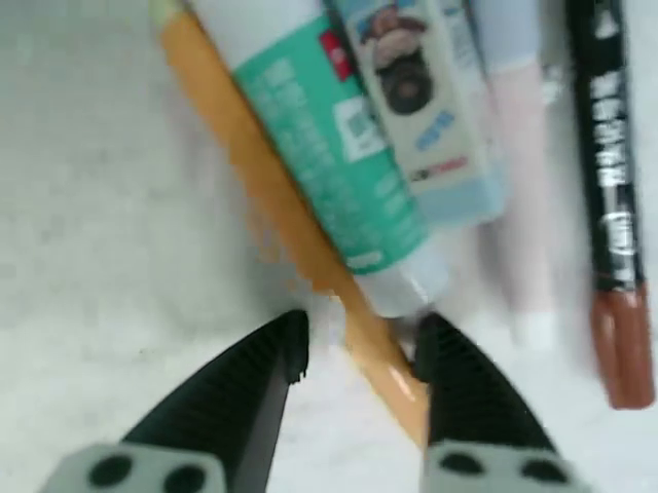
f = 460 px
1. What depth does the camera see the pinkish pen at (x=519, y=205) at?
Its depth is about 12.7 cm.
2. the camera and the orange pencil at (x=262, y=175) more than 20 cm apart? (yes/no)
No
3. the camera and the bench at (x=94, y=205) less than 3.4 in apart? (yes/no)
No
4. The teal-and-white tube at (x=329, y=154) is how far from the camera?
11.2 cm, roughly.
